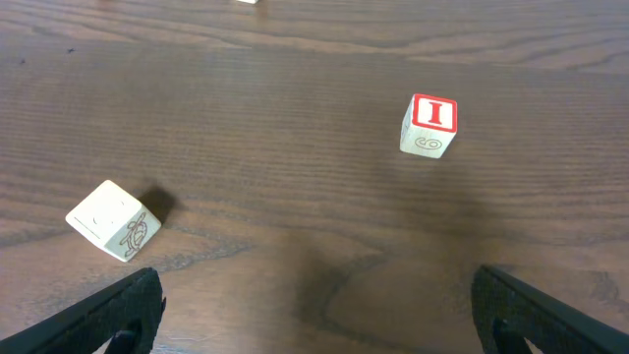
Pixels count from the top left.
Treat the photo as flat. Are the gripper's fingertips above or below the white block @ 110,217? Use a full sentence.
In the photo, the gripper's fingertips are below the white block @ 110,217.
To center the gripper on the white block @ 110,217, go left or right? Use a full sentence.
Horizontally, the white block @ 110,217 is offset from the gripper to the left.
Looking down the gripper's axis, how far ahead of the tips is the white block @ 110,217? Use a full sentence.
Along the tool axis, the white block @ 110,217 sits beyond the tool tip by 7.2 centimeters.
